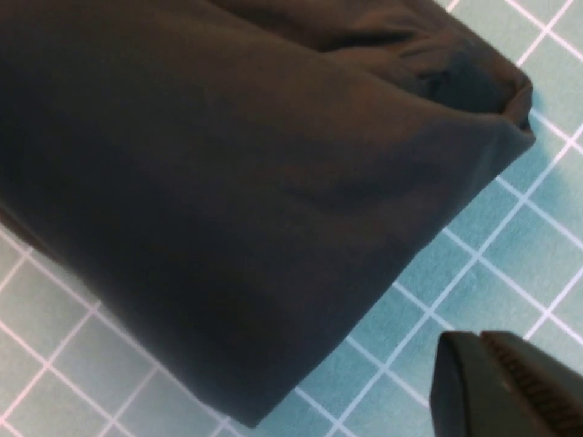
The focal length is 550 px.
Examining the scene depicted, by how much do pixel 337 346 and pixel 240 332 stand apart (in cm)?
5.9

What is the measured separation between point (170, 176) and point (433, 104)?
0.138 meters

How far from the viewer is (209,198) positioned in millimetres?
282

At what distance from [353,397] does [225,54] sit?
0.197 m

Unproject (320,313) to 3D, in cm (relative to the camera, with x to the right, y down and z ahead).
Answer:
(1.5, 4.9, 28.1)

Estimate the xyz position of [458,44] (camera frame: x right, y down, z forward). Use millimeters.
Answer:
(87, -91, 294)

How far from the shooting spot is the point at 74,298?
311 millimetres

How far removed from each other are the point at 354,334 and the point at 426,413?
57 mm

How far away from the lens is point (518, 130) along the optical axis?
0.953 ft

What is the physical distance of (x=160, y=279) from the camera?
28.6 centimetres

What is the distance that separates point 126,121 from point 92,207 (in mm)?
49

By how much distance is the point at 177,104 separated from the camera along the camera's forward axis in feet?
0.931

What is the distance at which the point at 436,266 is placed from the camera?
1.006 feet

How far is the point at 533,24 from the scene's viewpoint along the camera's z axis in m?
0.310

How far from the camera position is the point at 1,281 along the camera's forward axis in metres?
0.312

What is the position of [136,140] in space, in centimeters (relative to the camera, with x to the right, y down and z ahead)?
(-7.9, -4.0, 28.2)

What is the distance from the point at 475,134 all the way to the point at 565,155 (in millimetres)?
64

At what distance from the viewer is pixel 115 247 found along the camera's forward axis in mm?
287
